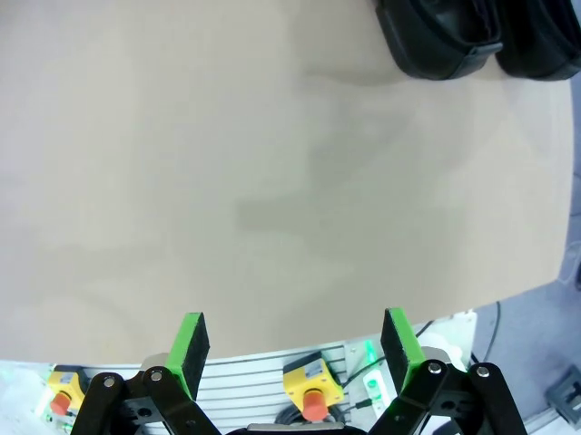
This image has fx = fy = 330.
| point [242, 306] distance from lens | 0.325 meters |
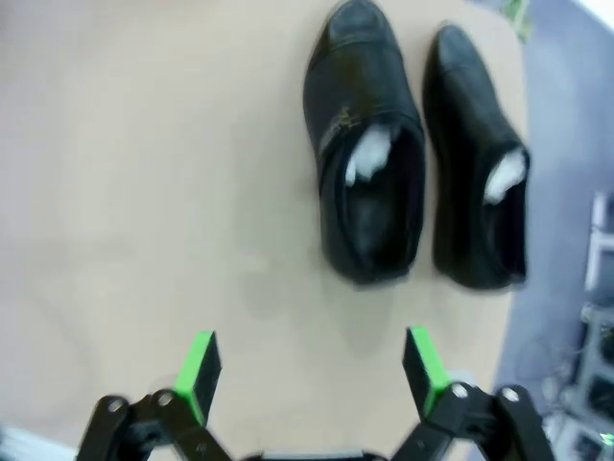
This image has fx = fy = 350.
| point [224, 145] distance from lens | 0.305 meters |
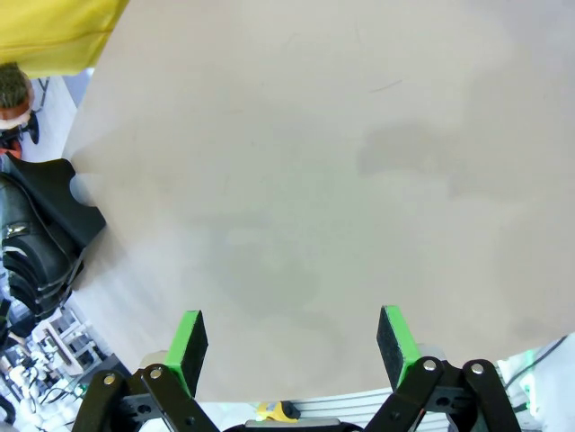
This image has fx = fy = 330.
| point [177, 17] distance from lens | 0.293 meters |
